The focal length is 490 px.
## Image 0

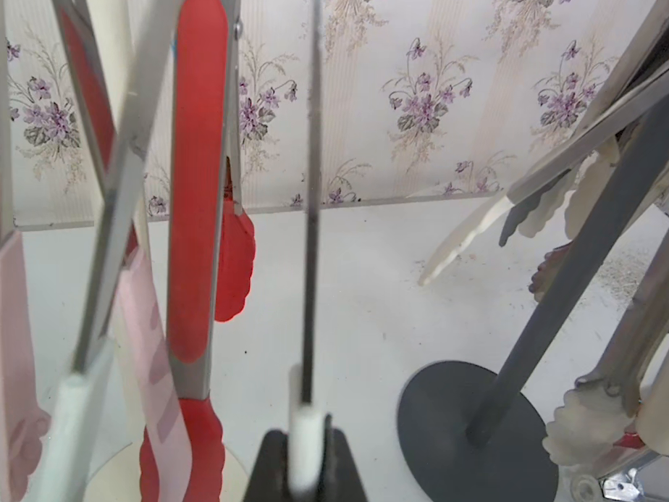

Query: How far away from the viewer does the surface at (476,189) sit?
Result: 74.8 cm.
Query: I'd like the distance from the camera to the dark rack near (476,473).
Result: 44.7 cm.
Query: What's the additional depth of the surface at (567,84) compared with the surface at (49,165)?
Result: 13.6 cm.
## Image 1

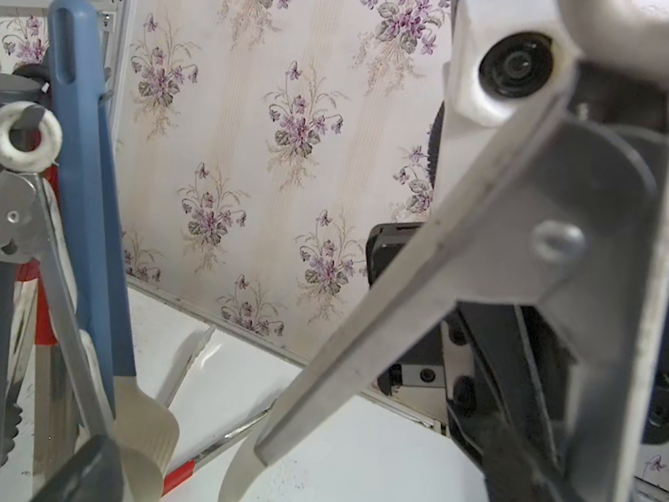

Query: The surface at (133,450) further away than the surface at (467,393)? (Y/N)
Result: Y.
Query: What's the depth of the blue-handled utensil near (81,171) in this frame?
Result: 18.6 cm.
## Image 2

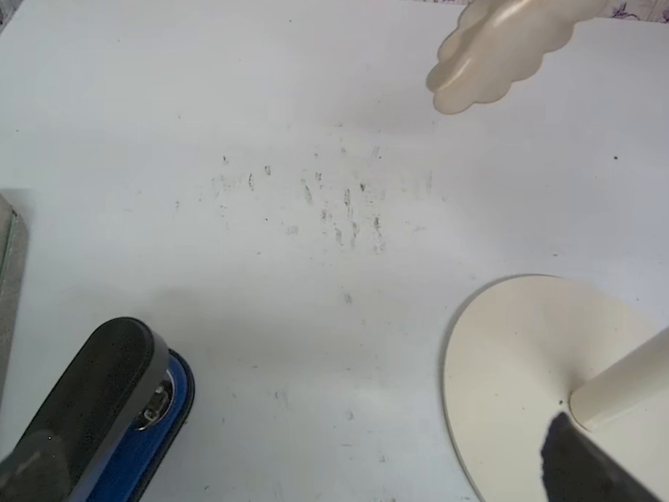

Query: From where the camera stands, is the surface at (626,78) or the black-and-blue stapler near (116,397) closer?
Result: The black-and-blue stapler near (116,397).
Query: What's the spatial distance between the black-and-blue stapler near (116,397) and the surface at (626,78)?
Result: 44.5 cm.
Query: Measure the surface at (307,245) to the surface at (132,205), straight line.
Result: 11.0 cm.
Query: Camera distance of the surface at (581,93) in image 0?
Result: 68.2 cm.
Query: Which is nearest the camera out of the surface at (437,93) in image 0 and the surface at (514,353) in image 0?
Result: The surface at (514,353) in image 0.
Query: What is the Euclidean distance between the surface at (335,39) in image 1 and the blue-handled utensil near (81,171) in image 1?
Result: 54.2 cm.
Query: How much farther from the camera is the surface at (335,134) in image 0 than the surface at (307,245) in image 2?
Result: 32.4 cm.
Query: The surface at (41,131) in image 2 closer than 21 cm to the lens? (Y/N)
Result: N.
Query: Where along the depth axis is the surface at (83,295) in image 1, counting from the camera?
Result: 20.8 cm.
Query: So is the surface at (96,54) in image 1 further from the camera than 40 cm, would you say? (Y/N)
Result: N.
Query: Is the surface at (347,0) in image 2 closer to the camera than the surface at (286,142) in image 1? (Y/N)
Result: Y.
